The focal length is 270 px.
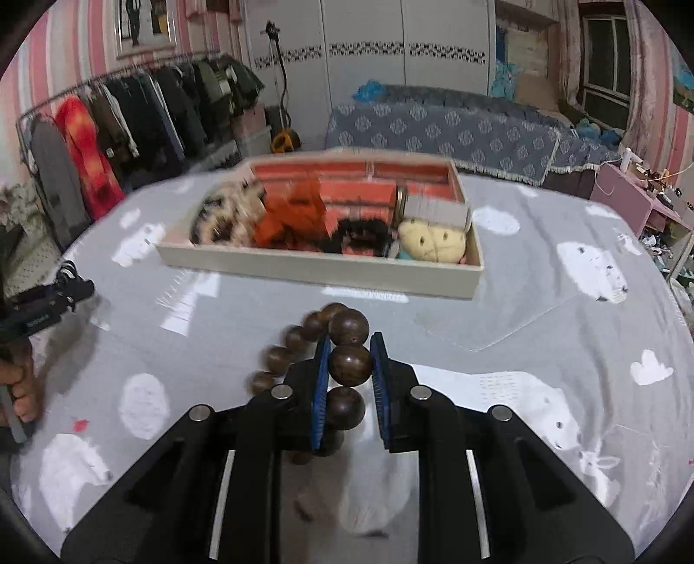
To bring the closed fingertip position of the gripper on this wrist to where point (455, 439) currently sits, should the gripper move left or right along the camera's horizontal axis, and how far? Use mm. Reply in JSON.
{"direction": "right", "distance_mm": 25}

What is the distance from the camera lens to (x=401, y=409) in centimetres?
7.0

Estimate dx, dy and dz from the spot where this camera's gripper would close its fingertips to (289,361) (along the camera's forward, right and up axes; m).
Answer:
(0.034, -0.038, -0.018)

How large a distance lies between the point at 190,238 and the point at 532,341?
38.1 cm

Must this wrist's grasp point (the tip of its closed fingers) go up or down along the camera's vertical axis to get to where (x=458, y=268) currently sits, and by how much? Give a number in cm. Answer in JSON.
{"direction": "up", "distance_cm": 4.2}

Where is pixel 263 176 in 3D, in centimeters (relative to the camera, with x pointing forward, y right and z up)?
(41.6, -14.0, 16.8)

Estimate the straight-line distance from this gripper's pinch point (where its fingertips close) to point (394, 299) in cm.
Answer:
9.1

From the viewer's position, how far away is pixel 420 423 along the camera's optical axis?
6.5 cm

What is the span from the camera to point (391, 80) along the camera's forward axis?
2.499m

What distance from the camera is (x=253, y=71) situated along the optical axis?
2558mm

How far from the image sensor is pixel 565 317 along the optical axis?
0.556ft

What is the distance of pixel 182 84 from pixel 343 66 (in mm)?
2022

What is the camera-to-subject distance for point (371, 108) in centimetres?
114.9

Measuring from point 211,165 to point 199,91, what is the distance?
2.249ft

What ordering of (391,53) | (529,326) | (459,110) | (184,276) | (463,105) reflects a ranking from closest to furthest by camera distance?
(529,326), (184,276), (459,110), (463,105), (391,53)

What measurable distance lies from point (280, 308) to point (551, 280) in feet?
0.816

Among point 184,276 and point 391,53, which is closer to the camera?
point 184,276

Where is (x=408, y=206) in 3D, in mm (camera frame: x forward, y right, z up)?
(218, 53, 59)

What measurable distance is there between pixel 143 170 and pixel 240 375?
6.521 ft

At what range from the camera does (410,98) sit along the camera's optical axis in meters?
2.225

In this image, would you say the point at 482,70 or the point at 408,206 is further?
the point at 482,70

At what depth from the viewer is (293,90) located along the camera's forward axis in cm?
273.9

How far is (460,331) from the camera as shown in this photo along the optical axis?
0.596 ft

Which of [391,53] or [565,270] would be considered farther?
[391,53]

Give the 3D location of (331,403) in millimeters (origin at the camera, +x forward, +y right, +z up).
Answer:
(98, -6, -50)

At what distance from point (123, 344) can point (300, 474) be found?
0.210 m

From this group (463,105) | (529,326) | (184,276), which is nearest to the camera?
(529,326)
